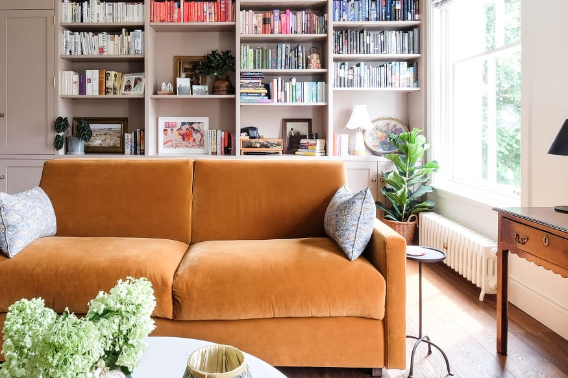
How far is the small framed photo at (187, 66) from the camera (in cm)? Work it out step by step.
Edge pixels: (173, 57), (204, 57)
Physical size ≈ 31.1 cm
Apparent size = 204 - 173 = 31 px
Focal length ≈ 450 px
Depth = focal length × physical size / apparent size = 450 × 31.1 / 31 = 451.5 cm
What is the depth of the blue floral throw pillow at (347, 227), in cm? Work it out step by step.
Edge pixels: (348, 188), (349, 260)
Physical size ≈ 32.5 cm
Apparent size = √((349 - 348)² + (260 - 188)²) = 72 px
Depth = focal length × physical size / apparent size = 450 × 32.5 / 72 = 203.1 cm
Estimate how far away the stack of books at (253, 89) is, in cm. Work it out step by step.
Edge pixels: (255, 71), (255, 103)
Physical size ≈ 29.9 cm
Apparent size = 103 - 71 = 32 px
Depth = focal length × physical size / apparent size = 450 × 29.9 / 32 = 420.5 cm
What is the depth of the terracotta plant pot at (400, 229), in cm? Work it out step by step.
Edge pixels: (383, 222), (417, 222)
Physical size ≈ 29.8 cm
Apparent size = 417 - 383 = 34 px
Depth = focal length × physical size / apparent size = 450 × 29.8 / 34 = 394.4 cm
